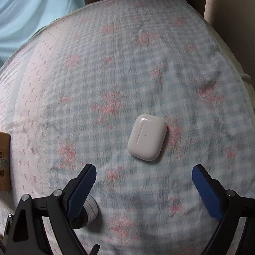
What does the white earbud case near (147, 137) measure across? 4.4 cm
Give me the direct distance from the white earbud case near (147, 137) to the jar near (89, 210). 13.3 cm
Estimate depth: the jar near (89, 210). 14.5 cm
